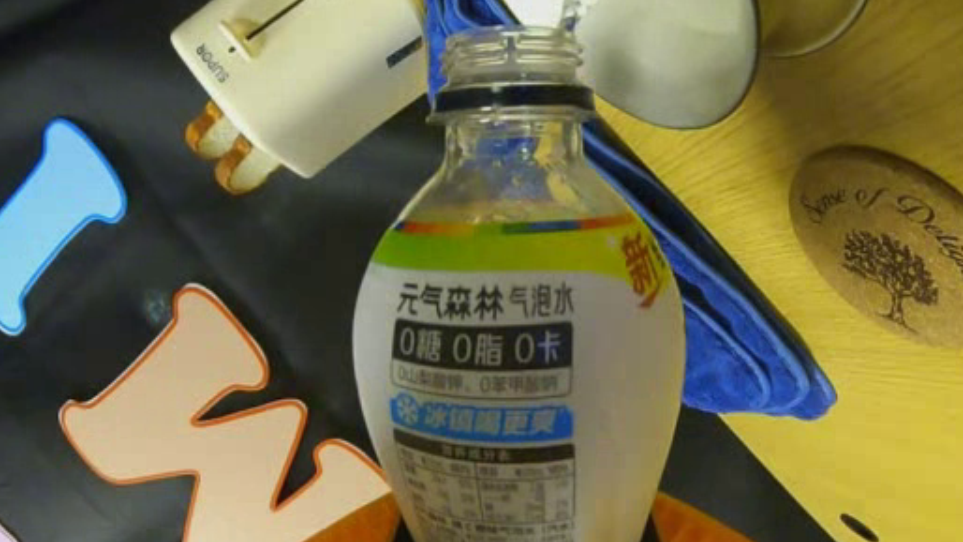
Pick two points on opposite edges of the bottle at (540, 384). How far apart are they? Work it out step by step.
Physical size ≈ 5.0 cm
Opposite edges: (358, 384), (682, 384)
Size in the image = 682 - 358 = 324 px
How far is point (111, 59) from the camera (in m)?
0.556
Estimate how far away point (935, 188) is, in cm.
14.6
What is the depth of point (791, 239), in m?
0.240
